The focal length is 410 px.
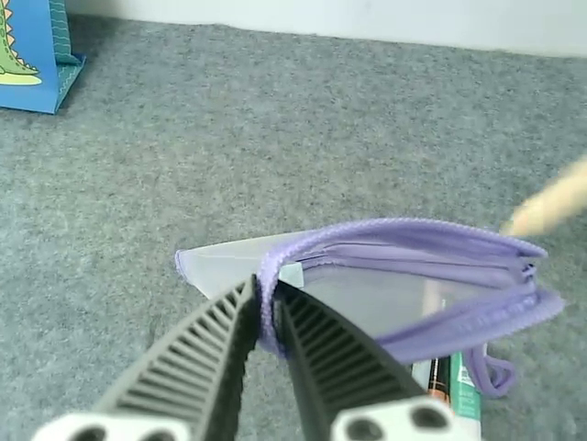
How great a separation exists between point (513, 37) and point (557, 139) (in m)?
0.13

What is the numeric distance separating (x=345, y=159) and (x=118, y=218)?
0.676 feet

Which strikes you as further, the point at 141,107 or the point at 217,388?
the point at 141,107

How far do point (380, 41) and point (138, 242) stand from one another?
340mm

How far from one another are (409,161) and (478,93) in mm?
126

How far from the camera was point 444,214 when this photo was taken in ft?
1.20

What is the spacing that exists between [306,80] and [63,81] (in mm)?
236

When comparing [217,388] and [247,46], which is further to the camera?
[247,46]

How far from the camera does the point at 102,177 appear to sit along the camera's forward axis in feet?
1.19

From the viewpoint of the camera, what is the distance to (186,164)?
374 mm

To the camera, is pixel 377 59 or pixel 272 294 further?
pixel 377 59

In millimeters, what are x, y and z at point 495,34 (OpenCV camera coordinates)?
(227, -206, 463)

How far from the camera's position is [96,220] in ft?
1.12

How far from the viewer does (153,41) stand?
1.464 ft

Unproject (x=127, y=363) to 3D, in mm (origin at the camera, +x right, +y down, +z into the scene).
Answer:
(-114, 100, 291)

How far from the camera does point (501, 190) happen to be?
0.38 m

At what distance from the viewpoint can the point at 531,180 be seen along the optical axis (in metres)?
0.39

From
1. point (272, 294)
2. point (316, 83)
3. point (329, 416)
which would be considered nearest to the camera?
point (329, 416)

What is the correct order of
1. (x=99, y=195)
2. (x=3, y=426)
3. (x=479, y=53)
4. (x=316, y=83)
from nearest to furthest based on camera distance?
(x=3, y=426) < (x=99, y=195) < (x=316, y=83) < (x=479, y=53)

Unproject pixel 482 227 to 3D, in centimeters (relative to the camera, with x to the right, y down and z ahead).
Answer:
(16.7, 0.6, 36.3)

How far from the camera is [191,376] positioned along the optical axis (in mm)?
88

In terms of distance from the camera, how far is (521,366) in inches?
12.11

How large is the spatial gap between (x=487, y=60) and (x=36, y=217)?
0.48 meters
